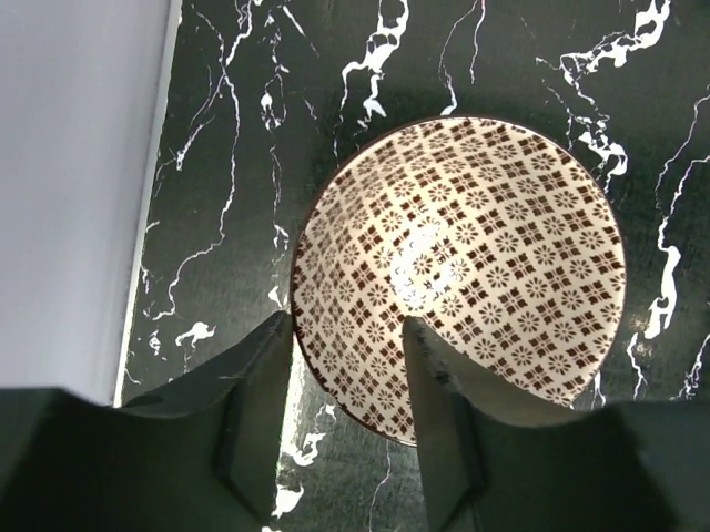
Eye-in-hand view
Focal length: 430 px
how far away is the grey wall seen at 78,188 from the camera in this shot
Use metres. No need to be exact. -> Depth: 0.22 m.
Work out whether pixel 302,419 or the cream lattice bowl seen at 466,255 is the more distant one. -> That's pixel 302,419.
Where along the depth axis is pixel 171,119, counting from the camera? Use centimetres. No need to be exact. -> It's about 23 cm away.
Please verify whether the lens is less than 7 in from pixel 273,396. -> Yes.
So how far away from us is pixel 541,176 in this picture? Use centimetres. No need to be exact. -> I'd estimate 17 cm.
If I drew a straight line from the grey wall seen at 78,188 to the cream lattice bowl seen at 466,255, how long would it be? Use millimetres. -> approx 196 mm
